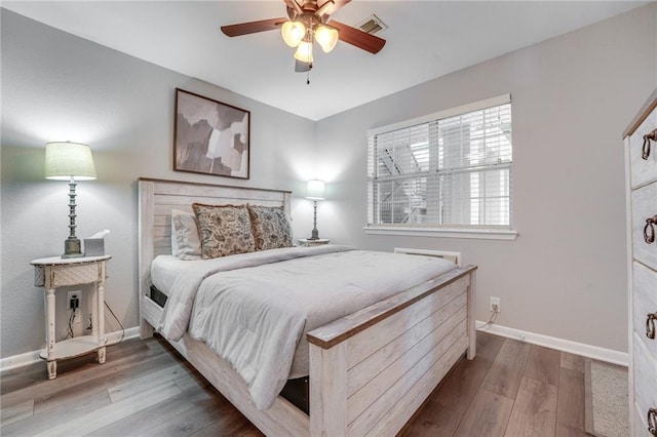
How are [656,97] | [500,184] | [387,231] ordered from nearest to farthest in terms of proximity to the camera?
[656,97] → [500,184] → [387,231]

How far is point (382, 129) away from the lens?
3.40 m

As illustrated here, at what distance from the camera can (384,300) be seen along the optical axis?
1.32 meters

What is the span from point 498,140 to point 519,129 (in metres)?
0.19

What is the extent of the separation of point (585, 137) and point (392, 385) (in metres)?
2.37

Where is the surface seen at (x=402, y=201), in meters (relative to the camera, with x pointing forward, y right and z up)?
(3.29, 0.88, 0.20)

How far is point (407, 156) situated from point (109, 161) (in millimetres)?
2947

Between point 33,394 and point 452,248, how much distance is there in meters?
3.33

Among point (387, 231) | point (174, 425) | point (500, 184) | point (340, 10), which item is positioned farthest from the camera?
point (387, 231)

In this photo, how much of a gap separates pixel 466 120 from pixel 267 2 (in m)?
2.06

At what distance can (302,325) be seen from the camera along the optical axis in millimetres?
1017

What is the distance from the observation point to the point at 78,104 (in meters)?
2.25

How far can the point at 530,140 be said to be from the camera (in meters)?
2.40

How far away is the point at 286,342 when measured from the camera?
102 cm

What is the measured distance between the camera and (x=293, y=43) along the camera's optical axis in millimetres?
1700

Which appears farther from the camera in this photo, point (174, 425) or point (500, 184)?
point (500, 184)

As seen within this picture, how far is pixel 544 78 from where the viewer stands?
2.33 metres

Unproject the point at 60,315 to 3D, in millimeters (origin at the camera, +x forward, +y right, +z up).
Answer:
(2154, -2081, -752)

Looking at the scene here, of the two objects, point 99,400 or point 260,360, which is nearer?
point 260,360

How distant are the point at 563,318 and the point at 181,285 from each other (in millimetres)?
2862

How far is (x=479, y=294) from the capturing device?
2.67 m

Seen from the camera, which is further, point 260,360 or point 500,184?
point 500,184

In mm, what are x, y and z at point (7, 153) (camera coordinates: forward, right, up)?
(1971, -2275, 462)
